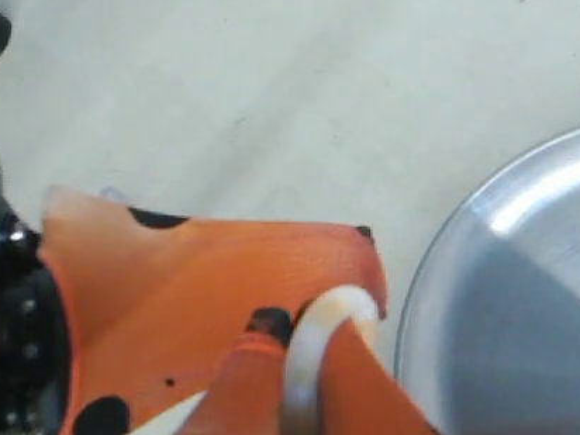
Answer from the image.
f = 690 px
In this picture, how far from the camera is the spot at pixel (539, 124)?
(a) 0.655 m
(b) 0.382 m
(b) 0.382 m
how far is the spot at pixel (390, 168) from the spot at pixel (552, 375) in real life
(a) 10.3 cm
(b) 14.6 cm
(b) 14.6 cm
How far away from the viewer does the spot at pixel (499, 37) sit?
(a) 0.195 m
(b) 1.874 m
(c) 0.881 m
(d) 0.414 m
(d) 0.414 m
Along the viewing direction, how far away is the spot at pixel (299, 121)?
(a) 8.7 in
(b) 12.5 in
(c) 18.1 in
(c) 18.1 in
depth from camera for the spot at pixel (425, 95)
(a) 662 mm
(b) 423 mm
(b) 423 mm
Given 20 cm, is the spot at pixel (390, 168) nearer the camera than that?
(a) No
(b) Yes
(a) No
